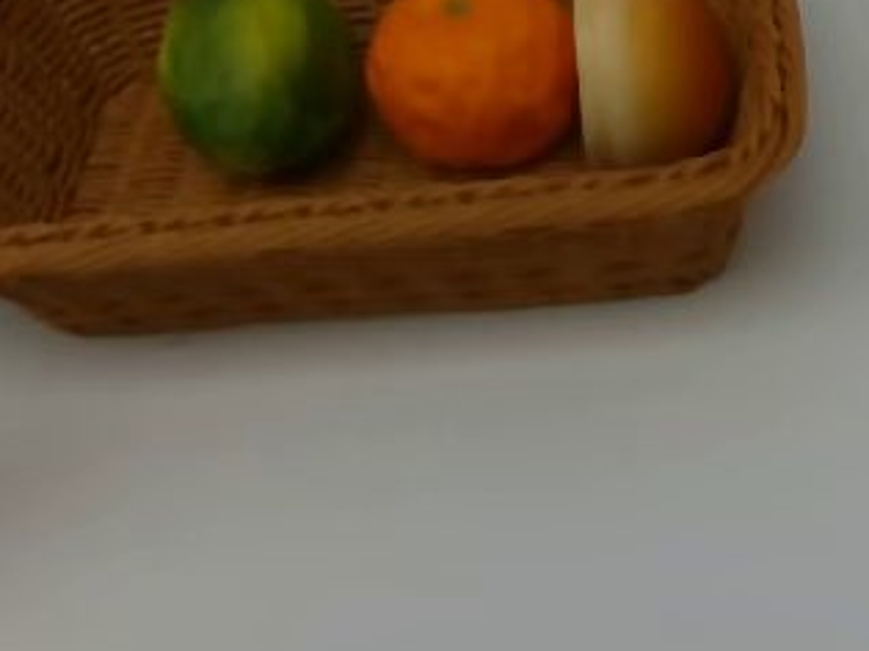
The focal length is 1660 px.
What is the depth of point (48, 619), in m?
0.434
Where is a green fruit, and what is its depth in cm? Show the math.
Location: (257, 75)
Endpoints: (165, 102), (349, 41)
Apparent span = sqrt((349 - 165)**2 + (102 - 41)**2) = 194 px
True span ~ 5.8 cm
Distance from the camera = focal length * true span / apparent span = 1660 * 5.8 / 194 = 49.6 cm
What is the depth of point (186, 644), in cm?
42.4
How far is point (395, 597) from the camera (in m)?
0.427
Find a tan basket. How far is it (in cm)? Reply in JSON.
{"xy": [37, 183], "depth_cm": 51.8}
